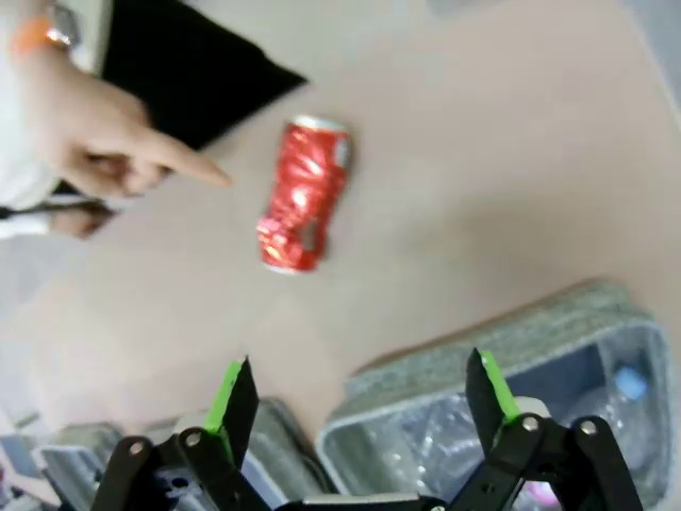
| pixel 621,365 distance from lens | 27.0 cm |
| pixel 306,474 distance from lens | 38.4 cm |
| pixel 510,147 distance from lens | 28.1 cm |
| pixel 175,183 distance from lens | 39.7 cm |
